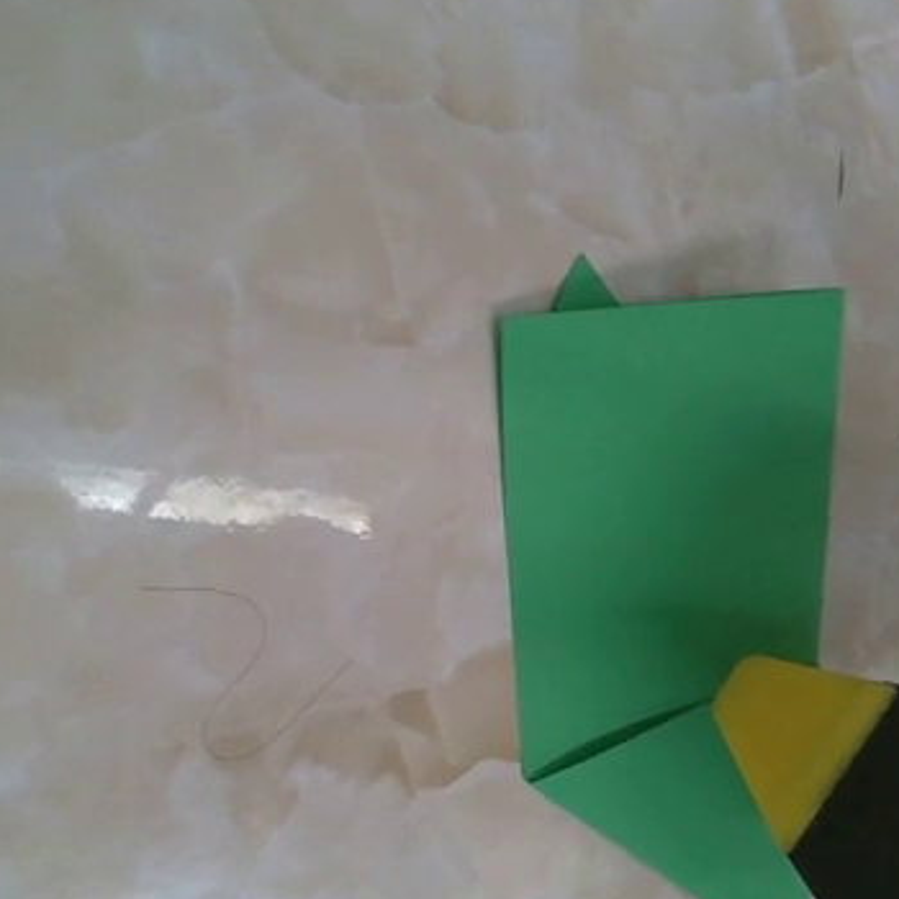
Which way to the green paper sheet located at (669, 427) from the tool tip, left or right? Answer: right
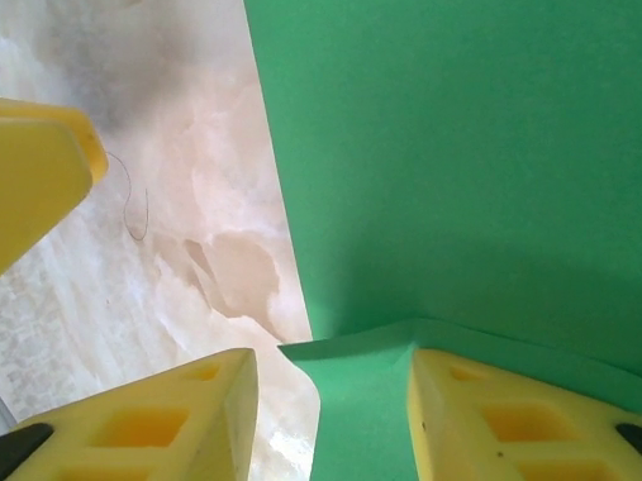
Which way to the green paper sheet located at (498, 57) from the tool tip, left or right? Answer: right
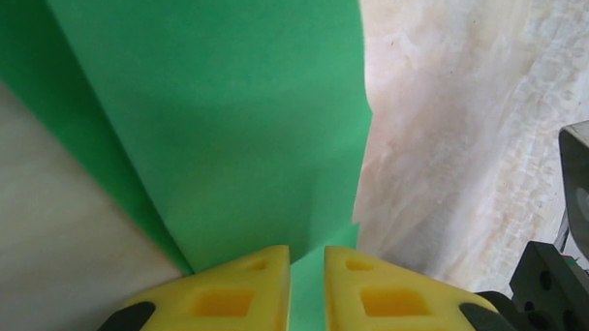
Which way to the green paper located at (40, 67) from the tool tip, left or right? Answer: left
